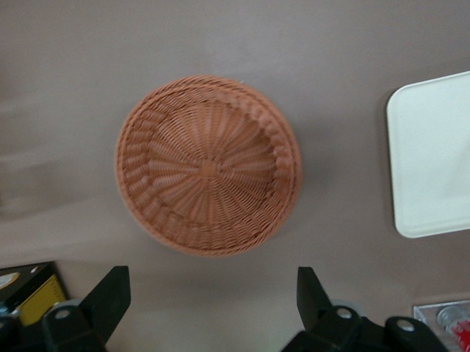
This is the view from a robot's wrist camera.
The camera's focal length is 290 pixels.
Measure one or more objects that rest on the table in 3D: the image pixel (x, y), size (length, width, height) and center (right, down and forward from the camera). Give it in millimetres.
1. brown wicker basket: [208, 166], [280, 280, 60], [-42, -9, 467] mm

